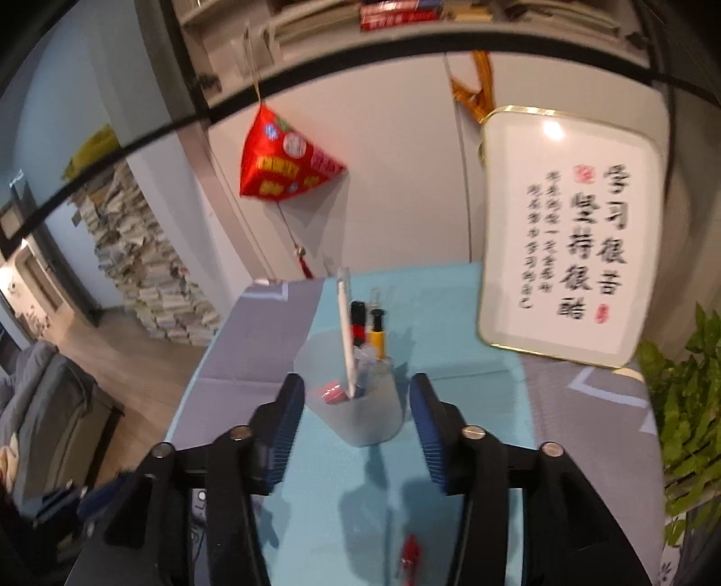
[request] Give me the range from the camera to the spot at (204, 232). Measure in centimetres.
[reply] ~60.5 cm
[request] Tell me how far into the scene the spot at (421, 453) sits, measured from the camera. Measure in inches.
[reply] ~8.6 in
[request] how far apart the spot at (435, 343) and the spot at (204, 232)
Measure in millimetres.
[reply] ~606 mm
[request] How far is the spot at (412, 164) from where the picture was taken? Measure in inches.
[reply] ~18.6 in
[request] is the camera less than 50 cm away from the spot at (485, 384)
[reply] yes
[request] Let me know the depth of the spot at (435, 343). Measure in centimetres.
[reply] ~30.0 cm
